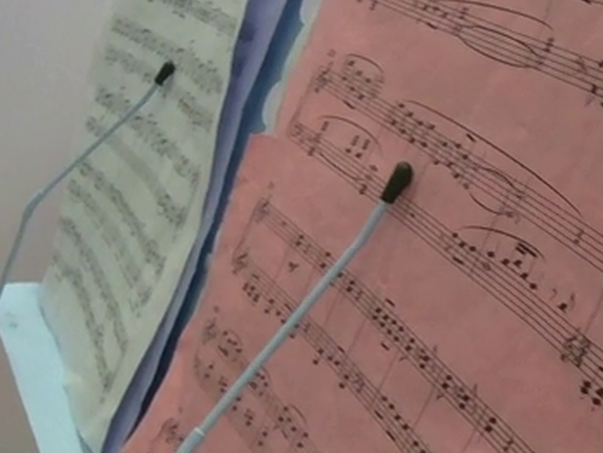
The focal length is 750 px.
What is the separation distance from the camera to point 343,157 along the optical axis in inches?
10.34

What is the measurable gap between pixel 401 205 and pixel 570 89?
0.220 feet

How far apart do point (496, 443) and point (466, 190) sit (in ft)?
0.234

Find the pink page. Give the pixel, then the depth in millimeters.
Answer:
(520, 256), 187 millimeters

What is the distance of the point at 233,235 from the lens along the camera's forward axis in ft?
1.012

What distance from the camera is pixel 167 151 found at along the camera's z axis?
39.6cm

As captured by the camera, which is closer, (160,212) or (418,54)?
(418,54)

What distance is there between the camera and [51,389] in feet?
1.407

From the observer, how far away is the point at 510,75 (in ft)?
0.670

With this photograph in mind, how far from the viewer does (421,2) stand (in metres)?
0.246

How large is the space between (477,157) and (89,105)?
33.9 cm

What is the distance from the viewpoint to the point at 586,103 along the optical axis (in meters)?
0.178

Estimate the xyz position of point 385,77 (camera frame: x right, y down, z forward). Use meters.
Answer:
(0.029, -0.049, 0.254)

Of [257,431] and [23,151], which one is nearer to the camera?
[257,431]

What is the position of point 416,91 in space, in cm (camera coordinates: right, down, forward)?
(3.7, -4.2, 23.9)

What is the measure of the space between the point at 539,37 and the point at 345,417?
124 millimetres

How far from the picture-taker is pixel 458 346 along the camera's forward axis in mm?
198

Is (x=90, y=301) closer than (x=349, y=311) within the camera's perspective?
No
